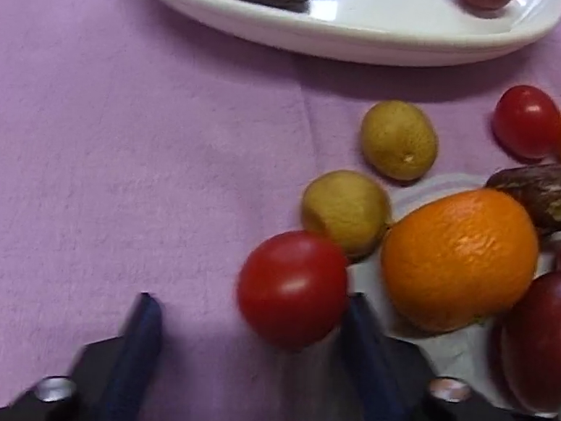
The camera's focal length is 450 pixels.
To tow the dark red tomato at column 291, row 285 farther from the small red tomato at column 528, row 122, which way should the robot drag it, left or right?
left
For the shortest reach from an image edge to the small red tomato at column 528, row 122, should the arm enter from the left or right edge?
right
